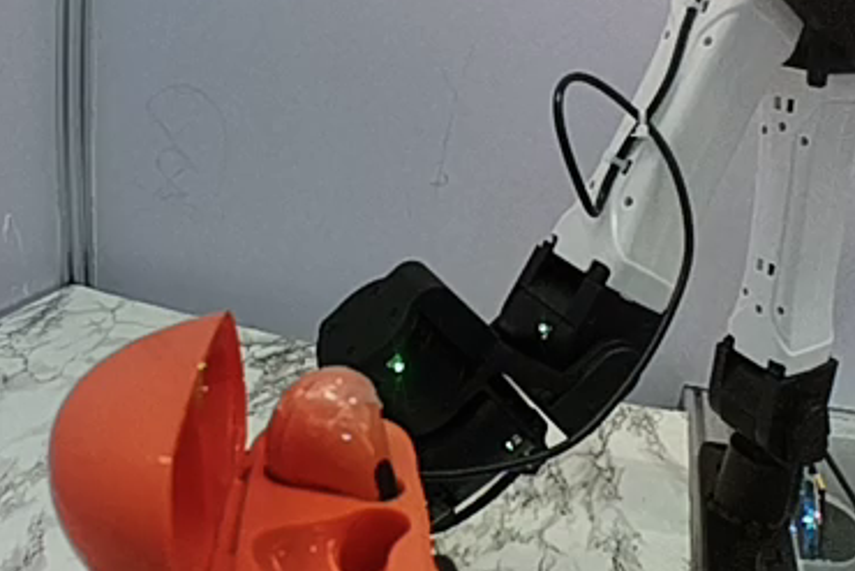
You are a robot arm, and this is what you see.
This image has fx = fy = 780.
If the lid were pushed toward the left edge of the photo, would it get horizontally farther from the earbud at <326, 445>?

Yes

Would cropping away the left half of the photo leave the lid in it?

No

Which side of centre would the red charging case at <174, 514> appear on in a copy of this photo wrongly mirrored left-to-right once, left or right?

Right

